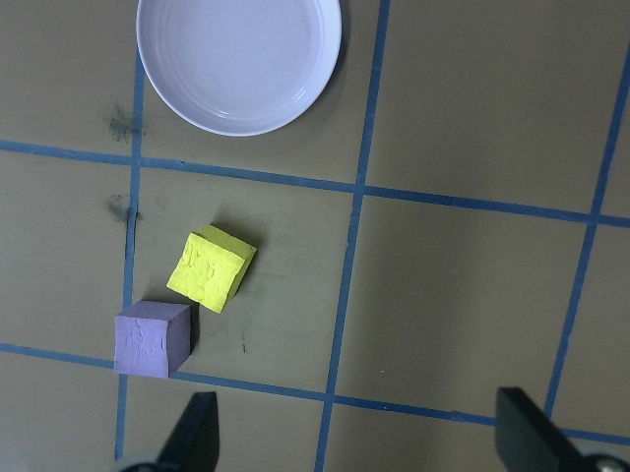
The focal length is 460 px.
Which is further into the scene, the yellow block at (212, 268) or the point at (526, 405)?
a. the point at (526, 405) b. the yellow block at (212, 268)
b
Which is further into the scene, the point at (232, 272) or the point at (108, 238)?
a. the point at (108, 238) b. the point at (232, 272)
a
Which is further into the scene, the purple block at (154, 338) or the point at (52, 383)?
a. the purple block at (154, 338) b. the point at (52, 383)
b
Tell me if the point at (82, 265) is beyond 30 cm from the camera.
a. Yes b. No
a
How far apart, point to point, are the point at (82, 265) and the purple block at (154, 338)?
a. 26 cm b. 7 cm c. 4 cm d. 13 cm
d
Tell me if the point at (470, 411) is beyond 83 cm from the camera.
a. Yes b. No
b
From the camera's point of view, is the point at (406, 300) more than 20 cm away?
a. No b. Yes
b
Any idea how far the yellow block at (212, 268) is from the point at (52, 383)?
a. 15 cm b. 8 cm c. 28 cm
c
